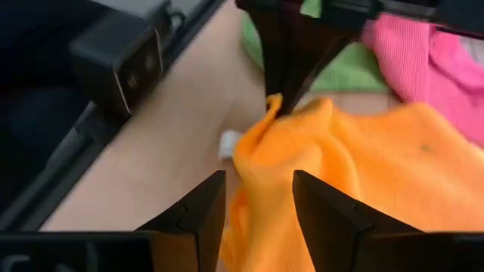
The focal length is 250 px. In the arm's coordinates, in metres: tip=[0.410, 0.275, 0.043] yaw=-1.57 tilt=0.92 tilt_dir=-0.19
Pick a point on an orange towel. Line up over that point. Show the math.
Orange towel: at (395, 158)
Where the gripper would land: (245, 199)
Gap right in the image ≈ 0.117 m
Gap up in the image ≈ 0.040 m
Image right, in the arm's axes = (cos(yaw), sin(yaw)) = (cos(-1.57), sin(-1.57)) = (0.001, -1.000)
Image up, in the arm's axes = (-sin(yaw), cos(yaw)) = (1.000, 0.001)
Move = gap right × image right + gap up × image up = 0.117 × (0.001, -1.000) + 0.040 × (1.000, 0.001) = (0.040, -0.117) m
New position = tip + move = (0.410, 0.275) + (0.040, -0.117) = (0.450, 0.158) m
Distance to move = √(0.040² + (-0.117)²) = 0.124 m
Already lined up (within 0.02 m)? 0.124 ≥ 0.02, so no
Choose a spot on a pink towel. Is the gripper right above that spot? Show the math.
Pink towel: at (432, 72)
Where the gripper would land: (245, 199)
Gap right in the image ≈ 0.205 m
Gap up in the image ≈ 0.149 m
Image right, in the arm's axes = (cos(yaw), sin(yaw)) = (cos(-1.57), sin(-1.57)) = (0.001, -1.000)
Image up, in the arm's axes = (-sin(yaw), cos(yaw)) = (1.000, 0.001)
Move = gap right × image right + gap up × image up = 0.205 × (0.001, -1.000) + 0.149 × (1.000, 0.001) = (0.149, -0.205) m
New position = tip + move = (0.410, 0.275) + (0.149, -0.205) = (0.559, 0.070) m
Distance to move = √(0.149² + (-0.205)²) = 0.253 m
Lined up (within 0.02 m)? 0.253 ≥ 0.02, so no
